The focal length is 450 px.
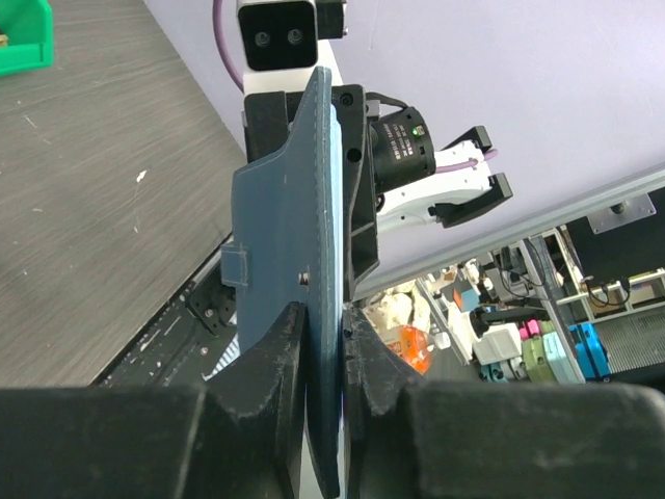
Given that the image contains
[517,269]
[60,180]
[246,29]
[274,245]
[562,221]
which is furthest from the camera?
[517,269]

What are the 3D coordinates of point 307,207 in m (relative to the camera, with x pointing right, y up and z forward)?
(-0.007, 0.012, 0.130)

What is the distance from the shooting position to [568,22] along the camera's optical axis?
27.19 inches

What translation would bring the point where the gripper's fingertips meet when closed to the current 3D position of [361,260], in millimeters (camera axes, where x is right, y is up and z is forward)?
(20, 13, 103)

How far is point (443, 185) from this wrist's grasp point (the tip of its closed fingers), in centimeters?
35.9

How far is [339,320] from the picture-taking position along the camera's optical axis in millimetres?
122

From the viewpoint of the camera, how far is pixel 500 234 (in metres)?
0.87

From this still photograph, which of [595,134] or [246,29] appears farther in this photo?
[595,134]

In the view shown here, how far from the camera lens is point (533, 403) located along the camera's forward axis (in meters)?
0.03

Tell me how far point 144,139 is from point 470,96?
1.769 ft

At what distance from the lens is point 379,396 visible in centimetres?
7.1

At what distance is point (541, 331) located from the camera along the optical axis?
182.61 inches

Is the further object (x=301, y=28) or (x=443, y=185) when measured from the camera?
(x=443, y=185)

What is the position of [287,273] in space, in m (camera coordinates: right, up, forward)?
(-0.014, -0.008, 0.142)

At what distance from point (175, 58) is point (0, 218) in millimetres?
487

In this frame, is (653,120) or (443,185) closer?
(443,185)

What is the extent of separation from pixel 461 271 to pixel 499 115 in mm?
776

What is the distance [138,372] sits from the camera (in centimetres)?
51.7

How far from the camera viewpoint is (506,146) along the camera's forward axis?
2.634 ft

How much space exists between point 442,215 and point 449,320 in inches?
41.87

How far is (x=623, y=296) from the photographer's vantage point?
4.71 meters

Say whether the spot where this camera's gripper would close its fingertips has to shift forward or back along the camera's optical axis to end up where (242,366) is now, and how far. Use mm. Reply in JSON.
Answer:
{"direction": "back", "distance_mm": 61}

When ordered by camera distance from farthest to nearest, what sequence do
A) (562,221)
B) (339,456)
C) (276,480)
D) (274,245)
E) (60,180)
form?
(562,221) → (60,180) → (274,245) → (339,456) → (276,480)

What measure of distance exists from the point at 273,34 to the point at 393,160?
0.12 metres

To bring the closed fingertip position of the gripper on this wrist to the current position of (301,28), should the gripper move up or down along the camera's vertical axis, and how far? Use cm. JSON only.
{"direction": "up", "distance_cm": 13.7}

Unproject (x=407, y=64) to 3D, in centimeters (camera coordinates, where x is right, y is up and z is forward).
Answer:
(13.0, 31.7, 77.2)
